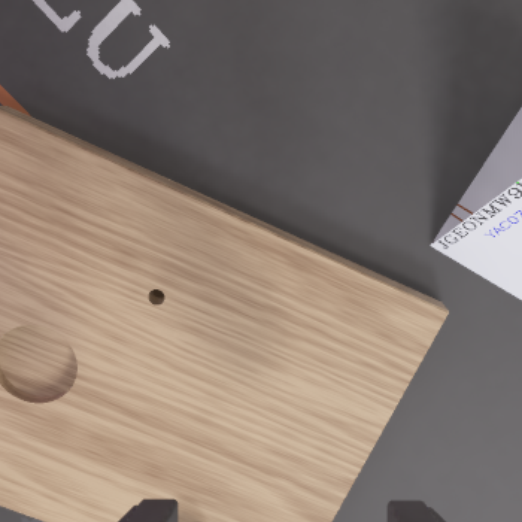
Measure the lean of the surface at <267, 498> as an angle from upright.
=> 90 degrees
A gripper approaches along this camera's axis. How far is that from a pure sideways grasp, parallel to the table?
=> 76 degrees
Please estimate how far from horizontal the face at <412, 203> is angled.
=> 0 degrees
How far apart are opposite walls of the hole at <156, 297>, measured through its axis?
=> 0.4 centimetres
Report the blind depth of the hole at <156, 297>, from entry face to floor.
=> 0.7 centimetres
